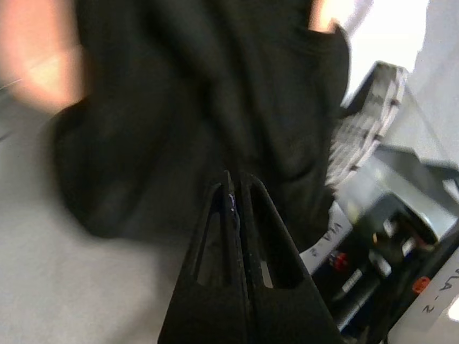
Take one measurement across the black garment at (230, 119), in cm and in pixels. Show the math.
True size ≈ 23.3 cm
Edge pixels: (68, 109), (333, 126)
Size in the image = sqrt((333 - 68)^2 + (126 - 109)^2) = 266 px
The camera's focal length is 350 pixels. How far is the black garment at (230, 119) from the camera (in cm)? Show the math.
Distance = focal length * true size / size in the image = 350 * 23.3 / 266 = 30.7 cm
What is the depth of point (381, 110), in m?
0.391
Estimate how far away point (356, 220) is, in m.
0.511
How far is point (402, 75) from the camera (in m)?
0.389
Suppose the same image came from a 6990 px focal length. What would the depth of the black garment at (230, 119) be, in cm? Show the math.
Distance = focal length * true size / size in the image = 6990 * 23.3 / 266 = 612.3 cm
